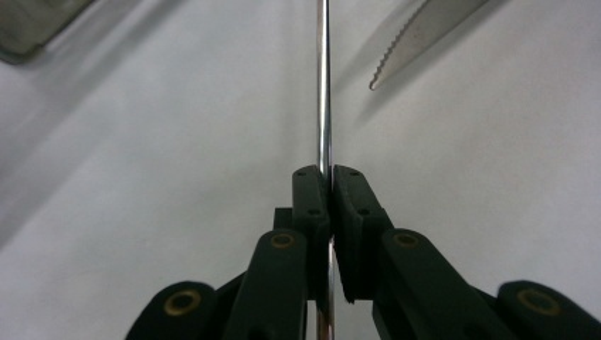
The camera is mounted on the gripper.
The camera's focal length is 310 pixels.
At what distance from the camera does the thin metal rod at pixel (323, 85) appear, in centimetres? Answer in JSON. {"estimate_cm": 12.7}
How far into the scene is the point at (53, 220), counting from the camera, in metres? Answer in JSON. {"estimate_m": 0.119}
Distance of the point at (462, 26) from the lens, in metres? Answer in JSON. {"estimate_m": 0.134}
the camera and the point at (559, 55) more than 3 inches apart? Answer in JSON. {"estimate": true}
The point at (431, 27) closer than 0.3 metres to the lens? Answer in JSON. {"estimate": true}
